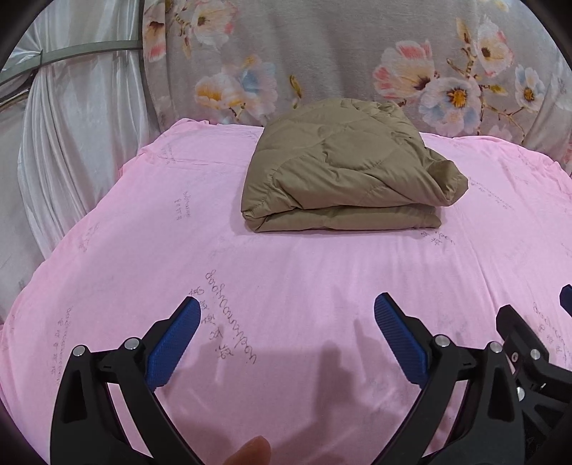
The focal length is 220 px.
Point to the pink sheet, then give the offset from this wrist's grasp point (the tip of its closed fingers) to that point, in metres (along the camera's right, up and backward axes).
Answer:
(286, 265), offset (0.001, 0.004, -0.072)

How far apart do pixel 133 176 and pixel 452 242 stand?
23.73 inches

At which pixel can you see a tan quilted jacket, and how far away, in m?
(343,172), 0.196 m

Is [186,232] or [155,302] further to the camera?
[186,232]

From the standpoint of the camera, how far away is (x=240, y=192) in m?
0.335

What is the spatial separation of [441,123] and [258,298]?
65.3 centimetres

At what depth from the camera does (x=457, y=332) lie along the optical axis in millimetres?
117

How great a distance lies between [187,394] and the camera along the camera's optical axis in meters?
0.111

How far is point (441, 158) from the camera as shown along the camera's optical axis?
0.196 m

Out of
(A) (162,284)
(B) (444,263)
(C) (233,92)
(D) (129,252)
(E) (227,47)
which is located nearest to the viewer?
(B) (444,263)

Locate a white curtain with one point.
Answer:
[72,125]

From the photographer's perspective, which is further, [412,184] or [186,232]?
[186,232]

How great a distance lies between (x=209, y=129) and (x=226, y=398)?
1.978ft

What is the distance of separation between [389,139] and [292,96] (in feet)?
1.352

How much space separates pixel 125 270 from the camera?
0.213 metres

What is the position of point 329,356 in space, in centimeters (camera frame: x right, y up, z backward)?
(3.0, -8.4, -13.0)

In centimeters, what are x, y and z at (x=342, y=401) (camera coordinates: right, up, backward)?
(3.6, -10.6, -10.4)

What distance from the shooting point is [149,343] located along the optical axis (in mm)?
67

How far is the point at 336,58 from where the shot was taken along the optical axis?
16.04 inches

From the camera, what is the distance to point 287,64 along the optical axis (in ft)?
1.469
